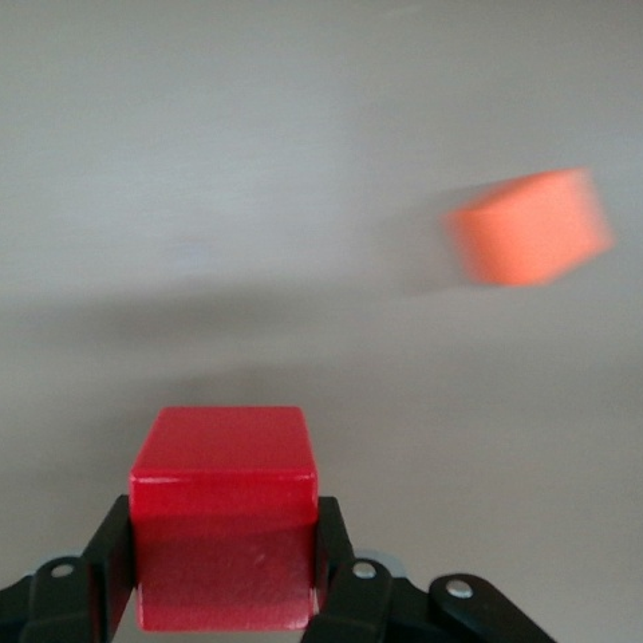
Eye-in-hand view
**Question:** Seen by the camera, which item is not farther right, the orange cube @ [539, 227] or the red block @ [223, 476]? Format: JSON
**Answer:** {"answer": "the red block"}

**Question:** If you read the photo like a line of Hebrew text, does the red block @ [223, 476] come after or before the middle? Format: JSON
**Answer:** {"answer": "after"}

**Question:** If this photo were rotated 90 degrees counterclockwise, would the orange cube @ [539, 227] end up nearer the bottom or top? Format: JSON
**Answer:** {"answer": "top"}

